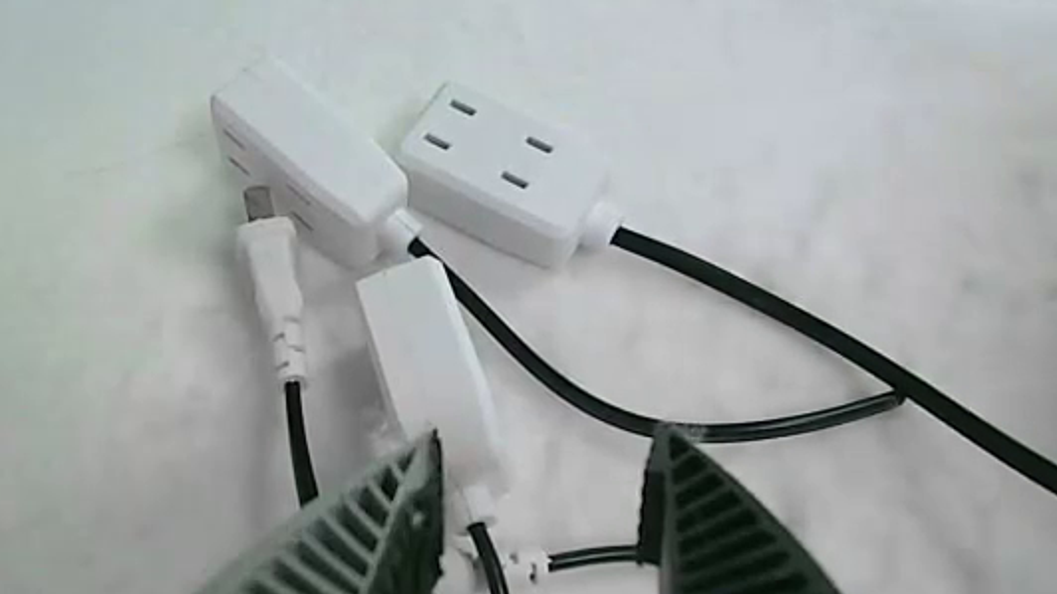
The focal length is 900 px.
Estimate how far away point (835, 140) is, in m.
0.211
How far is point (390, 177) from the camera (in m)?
0.187
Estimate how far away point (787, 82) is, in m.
0.219
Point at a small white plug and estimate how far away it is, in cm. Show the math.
Pixel: (517, 183)
Edges: (410, 135), (617, 227)
Span in the image = sqrt((617 - 410)^2 + (227 - 135)^2) = 227 px
Actual span ≈ 4.9 cm
Depth = focal length * actual span / span in the image = 900 * 4.9 / 227 = 19.4 cm
